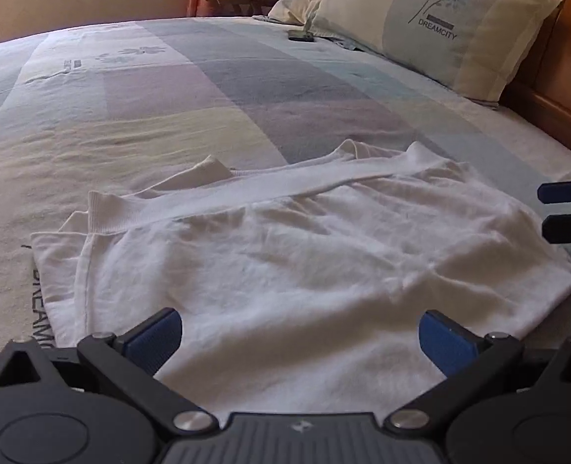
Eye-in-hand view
From the camera, how far is pixel <350, 129>?
a. 46 centimeters
b. 10 centimeters
c. 21 centimeters
d. 5 centimeters
Answer: a
Estimate the camera's range to pixel <34, 103>.
a. 42 centimeters
b. 66 centimeters
Answer: a
What's the distance from my viewpoint to pixel <126, 70>?
a. 37 centimeters
b. 55 centimeters
Answer: b
From the camera's point of view, which is nearer: pixel <495, 18> or pixel <429, 43>?
a. pixel <429, 43>
b. pixel <495, 18>
Answer: b
